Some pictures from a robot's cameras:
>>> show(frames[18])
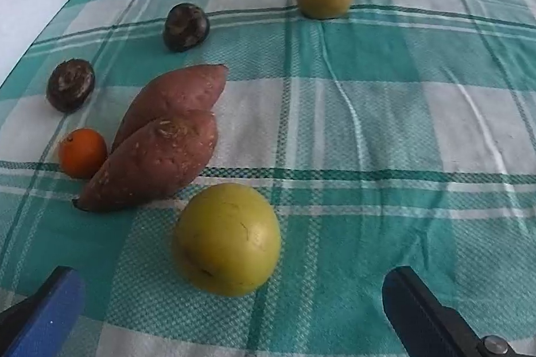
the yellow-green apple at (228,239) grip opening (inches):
1.8
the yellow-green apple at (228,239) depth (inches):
5.3
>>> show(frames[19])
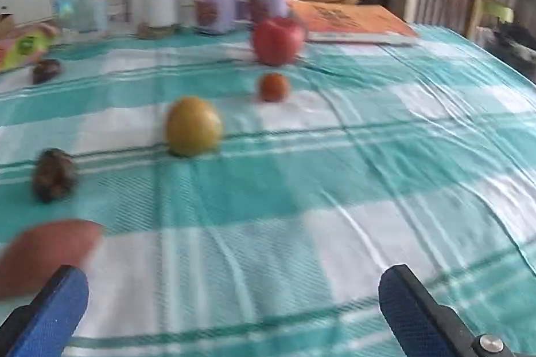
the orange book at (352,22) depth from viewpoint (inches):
20.6
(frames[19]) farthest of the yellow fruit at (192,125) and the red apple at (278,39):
red apple
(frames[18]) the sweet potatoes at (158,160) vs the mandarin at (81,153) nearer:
sweet potatoes
